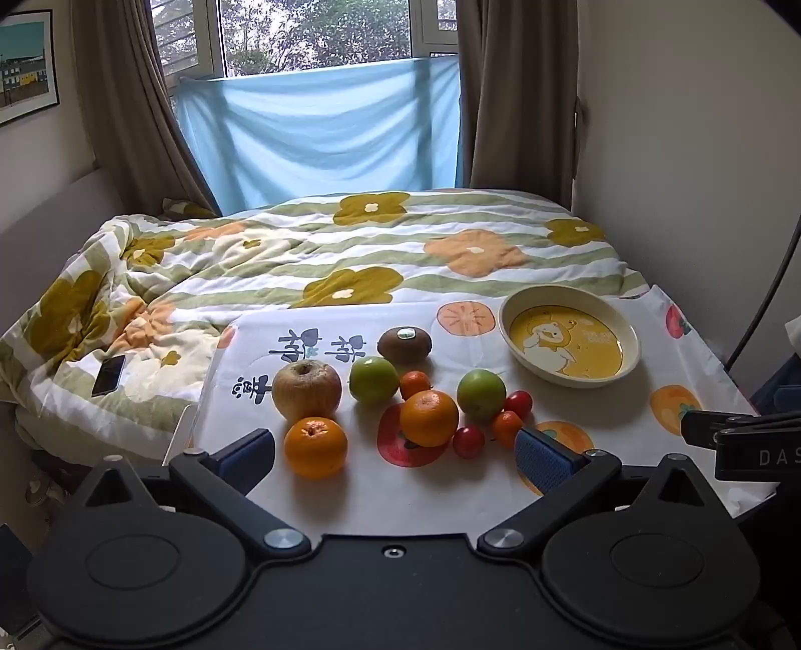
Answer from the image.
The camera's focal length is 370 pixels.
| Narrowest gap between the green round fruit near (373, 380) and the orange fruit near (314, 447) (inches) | 2.0 |
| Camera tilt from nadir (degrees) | 51 |
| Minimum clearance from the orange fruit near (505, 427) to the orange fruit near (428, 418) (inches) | 1.4 |
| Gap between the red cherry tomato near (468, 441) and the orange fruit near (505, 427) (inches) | 0.4 |
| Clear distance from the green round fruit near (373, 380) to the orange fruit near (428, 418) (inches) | 1.3 |
